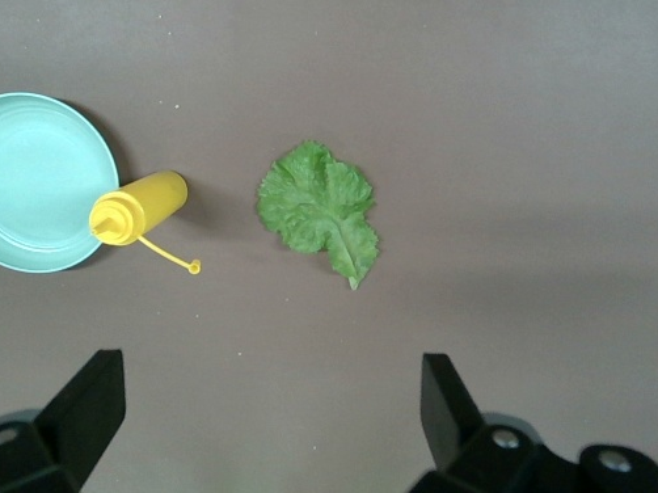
I need to know whether the leaf is too wide for fingers that open to 29 cm. Is it? Return a boolean.
Answer: False
Can you tell me if the mint-green plate at pixel (26, 168) is right or left of the yellow squeeze bottle in this shot?
Answer: Left.
Using the yellow squeeze bottle as the anchor, say whether the leaf is right or left of it in the image.
Answer: Right.
